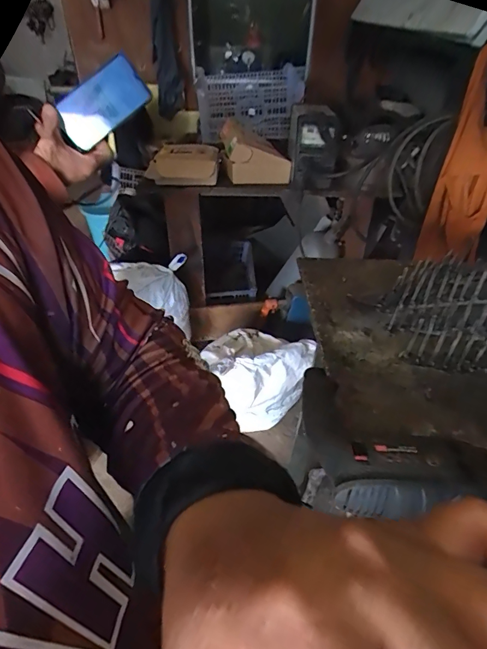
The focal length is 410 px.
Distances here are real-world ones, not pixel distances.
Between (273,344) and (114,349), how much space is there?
113.6 centimetres

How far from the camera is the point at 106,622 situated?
201 mm

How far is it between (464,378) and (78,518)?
21.94 inches

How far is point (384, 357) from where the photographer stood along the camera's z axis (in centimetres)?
60.8

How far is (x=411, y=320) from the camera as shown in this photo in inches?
27.33

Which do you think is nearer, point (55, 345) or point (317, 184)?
point (55, 345)

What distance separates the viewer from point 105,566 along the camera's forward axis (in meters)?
0.21

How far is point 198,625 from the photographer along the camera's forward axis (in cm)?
10.9

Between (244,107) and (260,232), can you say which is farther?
(260,232)

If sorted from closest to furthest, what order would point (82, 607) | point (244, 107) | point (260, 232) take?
point (82, 607), point (244, 107), point (260, 232)

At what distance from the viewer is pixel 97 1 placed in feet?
6.50

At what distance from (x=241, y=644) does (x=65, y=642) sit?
12.9cm

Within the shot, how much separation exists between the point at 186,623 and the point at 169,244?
5.285 feet

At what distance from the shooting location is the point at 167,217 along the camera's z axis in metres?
1.62

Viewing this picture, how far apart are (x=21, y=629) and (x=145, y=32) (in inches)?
92.84

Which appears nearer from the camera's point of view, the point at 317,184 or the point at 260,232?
the point at 317,184

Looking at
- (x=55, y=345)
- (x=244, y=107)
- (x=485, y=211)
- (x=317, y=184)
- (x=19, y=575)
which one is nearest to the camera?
(x=19, y=575)

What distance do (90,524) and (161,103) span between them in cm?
246.4

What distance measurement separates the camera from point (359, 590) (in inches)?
3.91

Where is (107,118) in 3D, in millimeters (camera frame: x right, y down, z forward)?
(-215, -327, 652)

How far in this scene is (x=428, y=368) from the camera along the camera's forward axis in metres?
0.60

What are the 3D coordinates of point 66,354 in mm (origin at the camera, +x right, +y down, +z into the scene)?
(-101, 17, 235)

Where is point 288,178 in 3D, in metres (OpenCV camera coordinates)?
(0.156, -0.506, 1.426)
